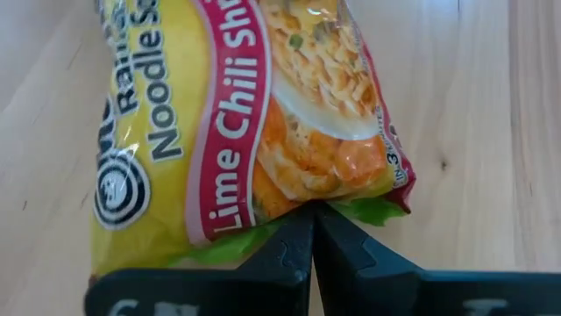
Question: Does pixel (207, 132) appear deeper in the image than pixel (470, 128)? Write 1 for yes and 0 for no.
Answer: 0

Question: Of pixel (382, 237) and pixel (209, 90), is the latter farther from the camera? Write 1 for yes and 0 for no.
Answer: 0

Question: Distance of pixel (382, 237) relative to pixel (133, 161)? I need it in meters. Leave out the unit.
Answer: 0.097

